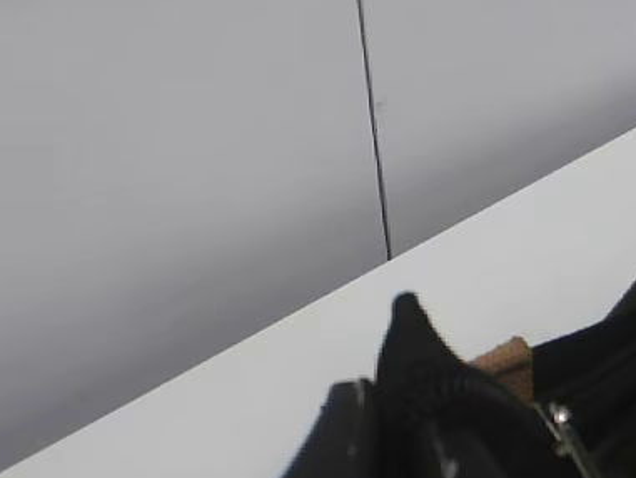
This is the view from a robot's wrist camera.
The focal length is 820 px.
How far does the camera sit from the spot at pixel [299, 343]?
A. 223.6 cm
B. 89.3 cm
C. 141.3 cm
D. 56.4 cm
D.
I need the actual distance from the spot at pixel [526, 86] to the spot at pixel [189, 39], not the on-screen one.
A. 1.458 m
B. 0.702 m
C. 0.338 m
C.
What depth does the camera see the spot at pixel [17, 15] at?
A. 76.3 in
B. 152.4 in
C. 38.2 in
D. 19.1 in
D.
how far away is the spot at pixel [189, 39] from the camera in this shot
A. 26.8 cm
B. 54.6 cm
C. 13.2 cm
B.
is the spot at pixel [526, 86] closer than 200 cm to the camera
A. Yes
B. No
A.
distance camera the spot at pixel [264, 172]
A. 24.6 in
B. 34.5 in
A.
